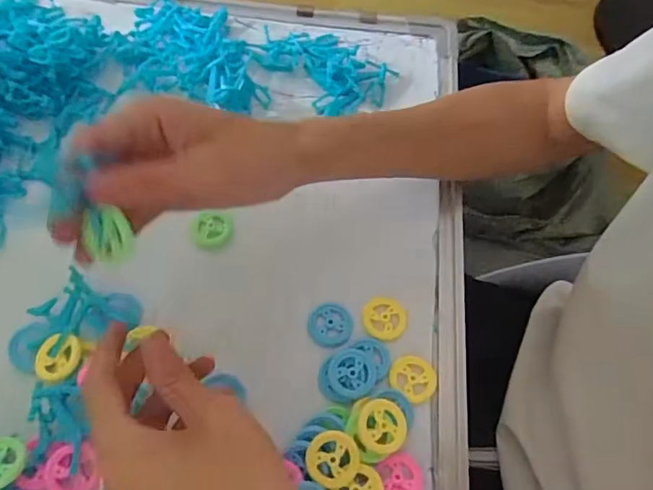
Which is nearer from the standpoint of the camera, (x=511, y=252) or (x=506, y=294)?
(x=506, y=294)

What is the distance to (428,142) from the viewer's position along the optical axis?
352 millimetres

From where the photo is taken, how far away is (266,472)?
8.51 inches

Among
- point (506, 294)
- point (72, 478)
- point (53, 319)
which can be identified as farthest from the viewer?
point (506, 294)

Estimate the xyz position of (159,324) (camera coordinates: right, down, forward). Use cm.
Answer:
(-11.1, 5.3, 33.9)

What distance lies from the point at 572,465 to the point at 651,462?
5.8 cm

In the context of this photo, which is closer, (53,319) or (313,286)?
(53,319)

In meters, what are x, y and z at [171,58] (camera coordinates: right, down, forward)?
(-0.132, -0.158, 0.434)

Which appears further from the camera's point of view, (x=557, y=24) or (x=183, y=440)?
(x=557, y=24)

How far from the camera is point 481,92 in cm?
37.2

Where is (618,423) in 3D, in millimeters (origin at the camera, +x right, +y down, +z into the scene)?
(195, 119, 340)

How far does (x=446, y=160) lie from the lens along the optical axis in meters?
0.363

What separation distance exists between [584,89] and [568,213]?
1.855 ft

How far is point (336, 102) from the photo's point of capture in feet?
1.424

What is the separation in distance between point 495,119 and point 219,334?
243mm

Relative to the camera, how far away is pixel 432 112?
346 millimetres

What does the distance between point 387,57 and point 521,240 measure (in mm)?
513

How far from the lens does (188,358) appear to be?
33.6cm

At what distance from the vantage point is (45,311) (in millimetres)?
325

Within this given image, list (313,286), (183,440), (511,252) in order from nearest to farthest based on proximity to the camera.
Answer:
(183,440) → (313,286) → (511,252)

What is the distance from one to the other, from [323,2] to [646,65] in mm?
1189

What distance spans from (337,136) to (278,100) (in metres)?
0.148

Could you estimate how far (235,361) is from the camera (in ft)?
1.125
